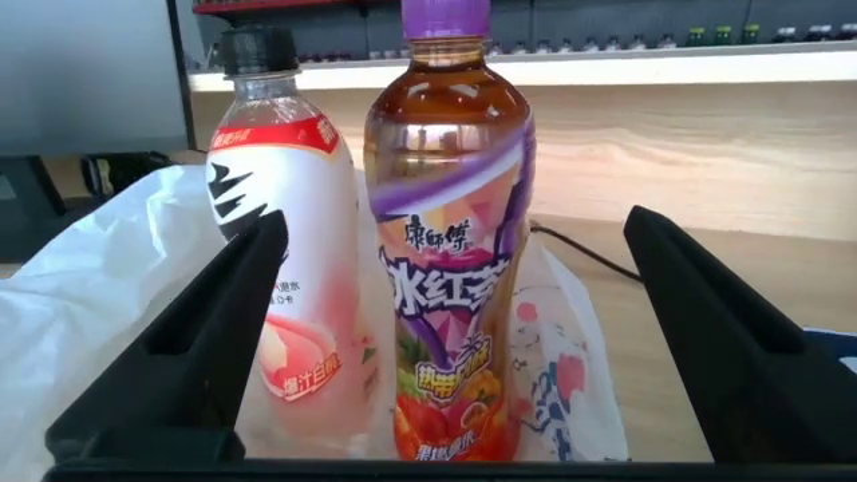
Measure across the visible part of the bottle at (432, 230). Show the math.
True span: about 5.6 cm
Opposite edges: (378, 230), (526, 230)
Apparent span = 526 - 378 = 148 px
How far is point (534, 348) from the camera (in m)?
0.201
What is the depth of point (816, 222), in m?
0.420
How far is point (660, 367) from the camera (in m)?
0.278
